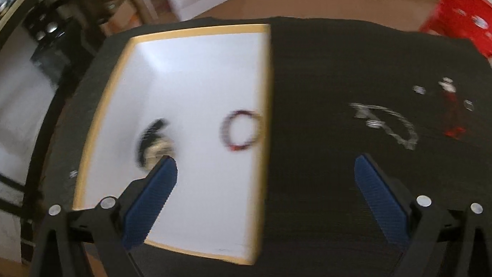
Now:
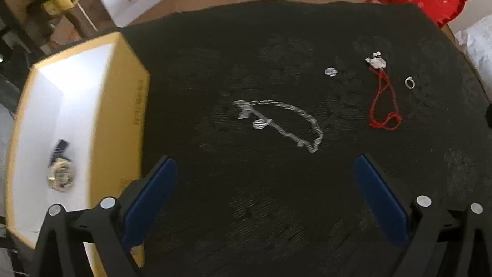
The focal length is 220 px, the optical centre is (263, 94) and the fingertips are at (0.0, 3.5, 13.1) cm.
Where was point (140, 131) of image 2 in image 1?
[268, 118]
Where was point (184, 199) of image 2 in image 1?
[311, 182]
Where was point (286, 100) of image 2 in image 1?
[388, 107]
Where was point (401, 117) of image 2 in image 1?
[463, 131]
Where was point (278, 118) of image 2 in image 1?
[385, 121]
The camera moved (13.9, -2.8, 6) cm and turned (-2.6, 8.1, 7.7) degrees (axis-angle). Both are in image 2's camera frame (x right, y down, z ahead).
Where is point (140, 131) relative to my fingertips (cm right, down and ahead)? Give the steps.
Match in image 1: (268, 118)
Lens distortion: too large to triangulate
Estimated depth ≈ 28.3 cm
Right of the camera ≈ -18.1 cm
Down from the camera ≈ 5.5 cm
From the fingertips = (right, down, depth) − fingertips = (-18.1, 5.5, 28.3) − (0.0, 3.5, 13.1) = (-18.1, 2.0, 15.2) cm
Between the fingers? no
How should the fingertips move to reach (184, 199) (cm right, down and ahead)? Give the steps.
Match in image 1: (311, 182)
Lens distortion: too large to triangulate
Estimated depth ≈ 24.4 cm
Right of the camera ≈ -10.1 cm
Down from the camera ≈ 13.4 cm
From the fingertips = (right, down, depth) − fingertips = (-10.1, 13.4, 24.4) − (0.0, 3.5, 13.1) = (-10.1, 9.9, 11.3) cm
Between the fingers? no
